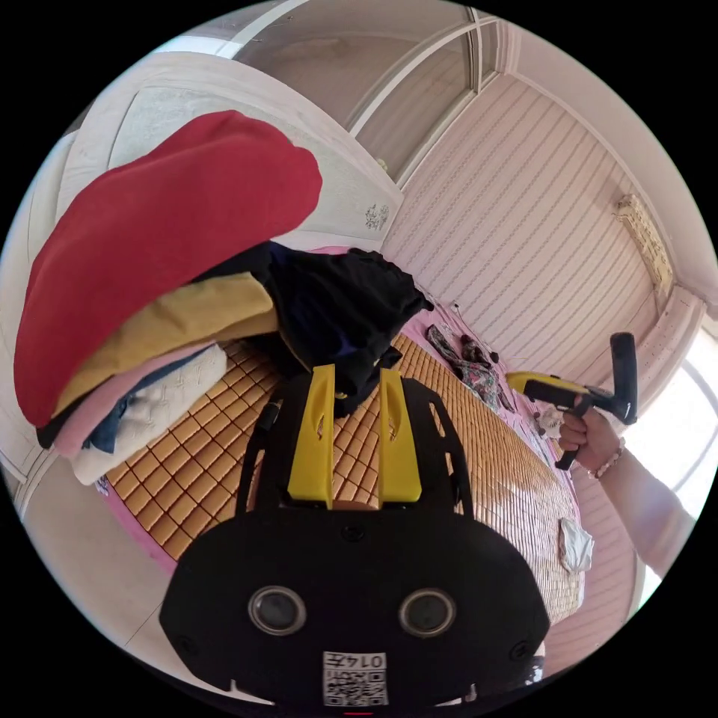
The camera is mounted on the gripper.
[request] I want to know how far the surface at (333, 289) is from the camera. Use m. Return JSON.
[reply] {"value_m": 0.27}
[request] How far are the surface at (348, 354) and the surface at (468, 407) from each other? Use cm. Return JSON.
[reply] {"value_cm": 63}
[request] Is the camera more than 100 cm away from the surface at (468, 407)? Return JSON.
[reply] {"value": false}
